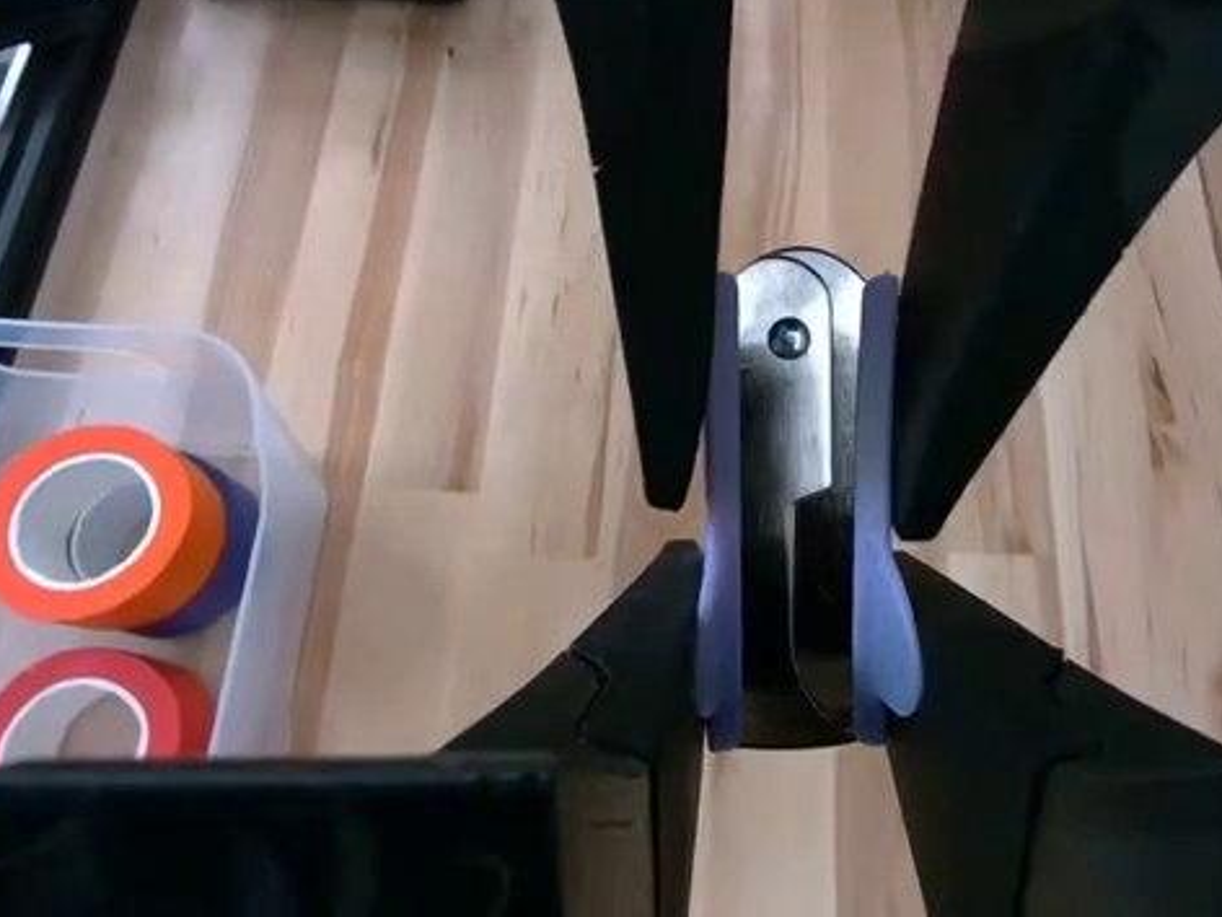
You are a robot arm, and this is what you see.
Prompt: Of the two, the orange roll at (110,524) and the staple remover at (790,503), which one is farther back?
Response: orange roll

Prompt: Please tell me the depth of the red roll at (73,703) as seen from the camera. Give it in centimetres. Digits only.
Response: 26.5

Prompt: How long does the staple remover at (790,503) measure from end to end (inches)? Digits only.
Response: 2.2

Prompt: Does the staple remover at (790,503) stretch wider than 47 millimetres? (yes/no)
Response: No

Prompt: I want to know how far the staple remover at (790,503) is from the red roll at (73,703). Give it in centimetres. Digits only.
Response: 28.4

